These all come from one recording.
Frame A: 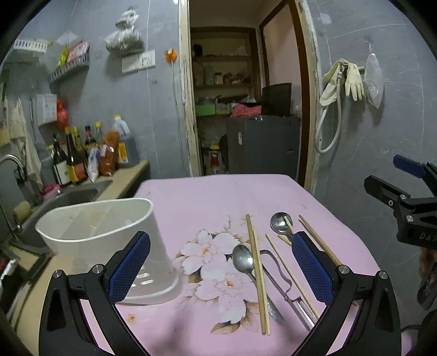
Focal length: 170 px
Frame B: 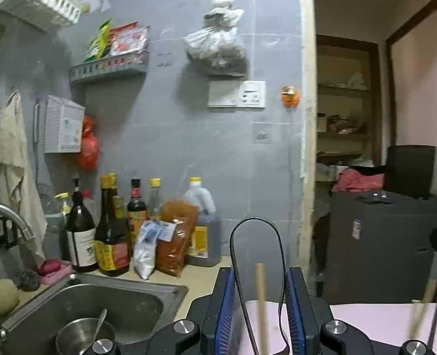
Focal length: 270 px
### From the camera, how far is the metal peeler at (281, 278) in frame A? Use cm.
The camera is 19.7 cm from the metal peeler at (281, 278) in frame A.

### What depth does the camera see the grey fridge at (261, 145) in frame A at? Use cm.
Around 121.8 cm.

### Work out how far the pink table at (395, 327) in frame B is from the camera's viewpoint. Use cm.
About 37.4 cm from the camera.

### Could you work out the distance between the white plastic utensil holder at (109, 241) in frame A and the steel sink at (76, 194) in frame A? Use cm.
Approximately 65.1 cm.

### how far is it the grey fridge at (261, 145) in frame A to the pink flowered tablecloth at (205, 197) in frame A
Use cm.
Roughly 94.4 cm in a straight line.

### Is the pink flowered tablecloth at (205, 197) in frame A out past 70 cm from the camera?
no

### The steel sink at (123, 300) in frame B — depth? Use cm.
I'd say 60.7 cm.

